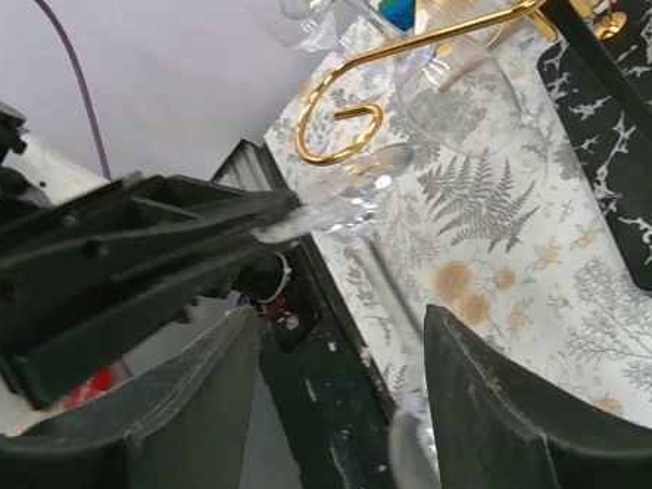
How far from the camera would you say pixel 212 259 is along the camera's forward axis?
0.236 m

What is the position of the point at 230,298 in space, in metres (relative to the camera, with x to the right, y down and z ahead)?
(-0.134, 0.075, 0.817)

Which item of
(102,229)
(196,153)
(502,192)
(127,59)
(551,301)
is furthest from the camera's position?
(196,153)

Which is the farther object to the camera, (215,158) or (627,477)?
(215,158)

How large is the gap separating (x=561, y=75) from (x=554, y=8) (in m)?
0.306

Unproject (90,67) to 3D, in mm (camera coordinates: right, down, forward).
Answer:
(-327, -247, 810)

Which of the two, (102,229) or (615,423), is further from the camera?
(102,229)

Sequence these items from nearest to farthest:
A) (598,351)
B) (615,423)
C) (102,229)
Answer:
(615,423) → (102,229) → (598,351)

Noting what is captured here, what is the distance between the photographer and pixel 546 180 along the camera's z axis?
510mm

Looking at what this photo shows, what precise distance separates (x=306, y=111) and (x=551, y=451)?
0.250m

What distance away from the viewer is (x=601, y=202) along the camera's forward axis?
17.45 inches

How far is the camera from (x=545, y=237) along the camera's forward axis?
49.1 cm

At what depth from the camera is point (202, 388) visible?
0.091 m

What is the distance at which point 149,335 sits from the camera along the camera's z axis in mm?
236

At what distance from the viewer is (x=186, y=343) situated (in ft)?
2.801

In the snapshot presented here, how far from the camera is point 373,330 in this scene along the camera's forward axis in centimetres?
59.9

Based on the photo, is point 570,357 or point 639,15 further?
point 639,15

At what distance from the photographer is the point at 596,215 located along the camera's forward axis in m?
0.463

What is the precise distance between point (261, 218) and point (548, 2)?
0.490 feet

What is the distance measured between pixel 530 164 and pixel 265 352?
1.265 feet

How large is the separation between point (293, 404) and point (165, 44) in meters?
0.528

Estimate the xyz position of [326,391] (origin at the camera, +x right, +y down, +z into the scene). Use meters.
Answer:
(0.000, 0.156, 0.618)

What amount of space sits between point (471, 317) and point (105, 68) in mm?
619
